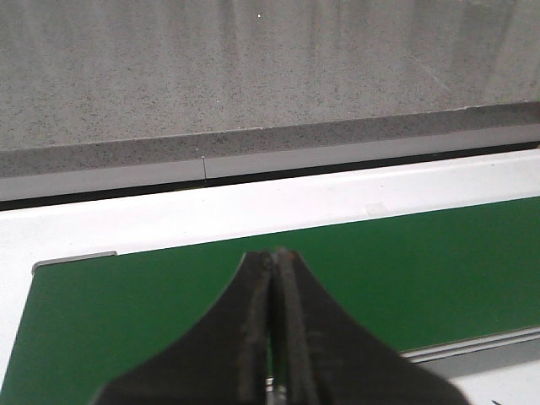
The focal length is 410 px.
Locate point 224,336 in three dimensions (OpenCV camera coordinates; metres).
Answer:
(-0.008, 0.026, 0.072)

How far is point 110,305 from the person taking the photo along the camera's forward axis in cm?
37.2

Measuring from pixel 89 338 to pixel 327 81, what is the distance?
1.573 feet

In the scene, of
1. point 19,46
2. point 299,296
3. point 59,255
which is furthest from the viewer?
point 19,46

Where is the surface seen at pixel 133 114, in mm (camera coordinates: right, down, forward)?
(-186, -95, 565)

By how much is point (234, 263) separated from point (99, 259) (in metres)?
0.134

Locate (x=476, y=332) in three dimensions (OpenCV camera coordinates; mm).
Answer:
(173, 125, 351)

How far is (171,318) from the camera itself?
362mm

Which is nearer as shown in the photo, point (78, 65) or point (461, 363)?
point (461, 363)

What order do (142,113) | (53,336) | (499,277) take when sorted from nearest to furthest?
(53,336)
(499,277)
(142,113)

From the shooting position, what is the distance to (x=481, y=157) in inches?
25.89

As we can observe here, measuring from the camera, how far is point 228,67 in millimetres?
682

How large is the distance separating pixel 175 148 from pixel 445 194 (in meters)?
0.381

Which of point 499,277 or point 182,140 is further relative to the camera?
point 182,140

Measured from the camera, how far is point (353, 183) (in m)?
0.607

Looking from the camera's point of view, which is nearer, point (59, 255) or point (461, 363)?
point (461, 363)

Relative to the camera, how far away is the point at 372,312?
36.6 cm

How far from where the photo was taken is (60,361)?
0.333m

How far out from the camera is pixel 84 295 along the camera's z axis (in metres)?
0.380

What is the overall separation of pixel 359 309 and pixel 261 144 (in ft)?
0.879

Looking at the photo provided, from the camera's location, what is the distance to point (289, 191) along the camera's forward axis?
0.591 m

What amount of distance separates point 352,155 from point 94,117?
14.45 inches

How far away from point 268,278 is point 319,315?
0.021m
